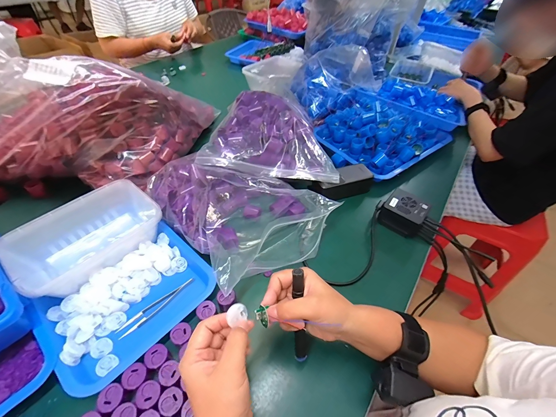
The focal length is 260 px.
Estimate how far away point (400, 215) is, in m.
0.509
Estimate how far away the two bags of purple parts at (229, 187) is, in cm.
53.0
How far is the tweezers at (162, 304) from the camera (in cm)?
41.0
